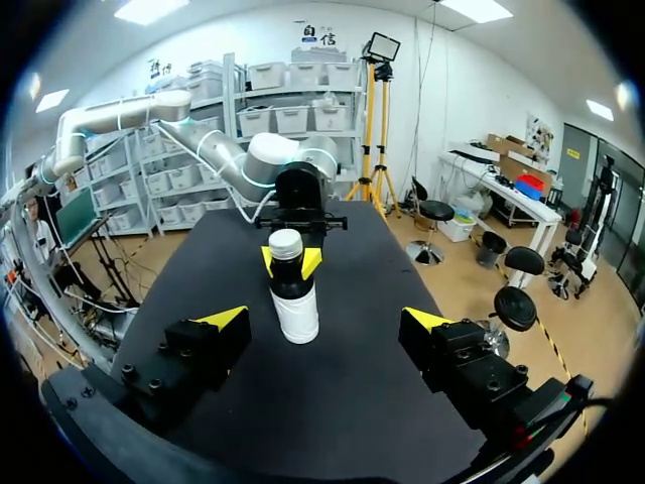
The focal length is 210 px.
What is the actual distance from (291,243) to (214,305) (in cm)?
28.7

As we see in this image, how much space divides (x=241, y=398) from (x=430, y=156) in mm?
2842

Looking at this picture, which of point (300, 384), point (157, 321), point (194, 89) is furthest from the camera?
point (194, 89)

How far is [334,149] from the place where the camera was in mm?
458

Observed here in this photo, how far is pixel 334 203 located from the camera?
2.699ft

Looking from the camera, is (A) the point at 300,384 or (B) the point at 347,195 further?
(B) the point at 347,195

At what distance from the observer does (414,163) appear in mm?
2363

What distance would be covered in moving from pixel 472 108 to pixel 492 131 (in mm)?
545

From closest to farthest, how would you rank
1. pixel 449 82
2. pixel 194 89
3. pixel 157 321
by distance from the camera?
pixel 157 321, pixel 194 89, pixel 449 82

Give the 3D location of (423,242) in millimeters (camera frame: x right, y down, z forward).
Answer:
(946, 44, 1929)

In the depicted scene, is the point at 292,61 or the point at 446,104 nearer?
the point at 292,61

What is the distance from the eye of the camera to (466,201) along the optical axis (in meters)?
2.297

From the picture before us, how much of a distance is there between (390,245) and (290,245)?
1.319 ft

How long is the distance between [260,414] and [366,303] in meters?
0.287

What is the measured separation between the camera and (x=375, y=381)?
0.265m

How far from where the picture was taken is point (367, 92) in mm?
1436

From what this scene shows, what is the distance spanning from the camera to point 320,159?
39.3cm

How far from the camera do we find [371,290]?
435 mm

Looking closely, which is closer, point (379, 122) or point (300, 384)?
point (300, 384)

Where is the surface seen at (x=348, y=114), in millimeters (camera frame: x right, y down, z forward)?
(197, -1148, 1733)

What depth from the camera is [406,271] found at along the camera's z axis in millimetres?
480

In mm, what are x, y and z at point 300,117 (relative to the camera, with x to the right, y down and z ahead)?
(-217, -999, 1554)

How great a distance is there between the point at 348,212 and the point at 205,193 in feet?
5.807
